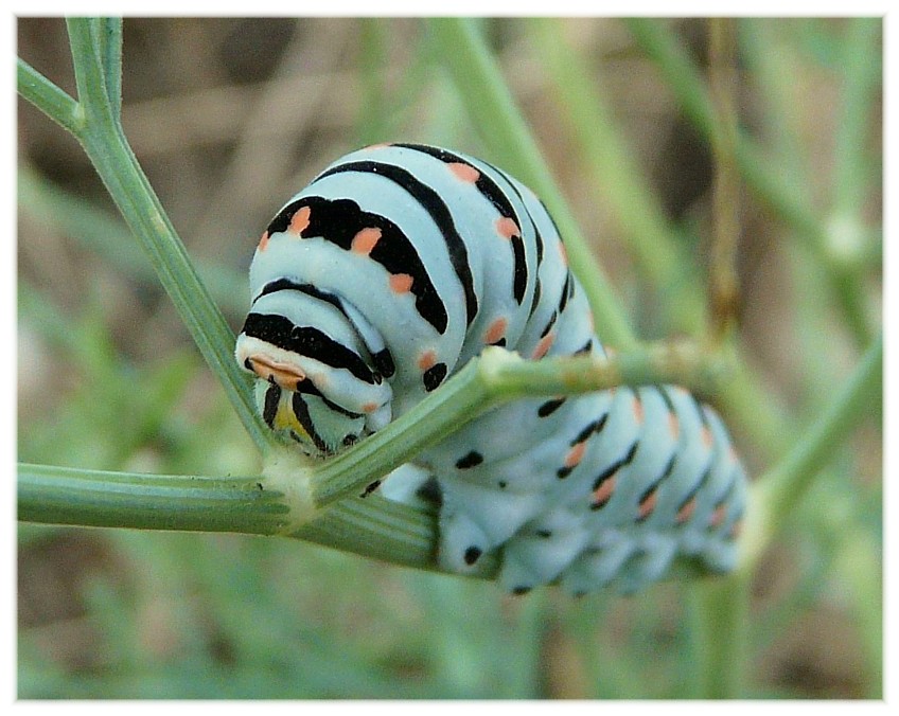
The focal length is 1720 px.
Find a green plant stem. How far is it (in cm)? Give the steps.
Position in the image: (153, 215)
Opposite edges: (67, 21), (261, 447)
Apparent span = √((261 - 67)² + (447 - 21)²) = 468 px
Actual span ≈ 2.0 cm
Depth = focal length · actual span / apparent span = 1720 · 2.0 / 468 = 7.4 cm
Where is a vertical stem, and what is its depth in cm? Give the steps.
Position in the image: (724, 179)
Opposite edges: (718, 344), (721, 17)
Apparent span = √((721 - 718)² + (344 - 17)²) = 327 px
Actual span ≈ 1.4 cm
Depth = focal length · actual span / apparent span = 1720 · 1.4 / 327 = 7.4 cm
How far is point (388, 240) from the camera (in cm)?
7.7
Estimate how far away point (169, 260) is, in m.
0.073
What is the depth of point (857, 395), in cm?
10.8
